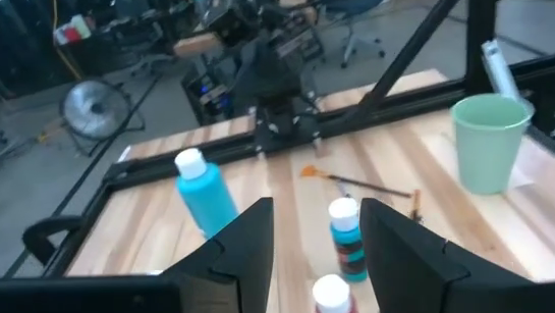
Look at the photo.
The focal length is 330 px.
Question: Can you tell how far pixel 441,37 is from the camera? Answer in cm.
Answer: Its depth is about 292.1 centimetres.

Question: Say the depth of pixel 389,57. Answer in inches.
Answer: Looks like 112.1 inches.

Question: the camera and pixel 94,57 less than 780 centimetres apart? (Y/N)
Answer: Y

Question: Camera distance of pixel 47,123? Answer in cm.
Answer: Close to 389.0 centimetres.

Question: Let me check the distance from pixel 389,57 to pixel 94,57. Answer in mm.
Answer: I get 3697 millimetres.

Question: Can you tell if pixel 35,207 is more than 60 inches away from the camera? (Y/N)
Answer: Y

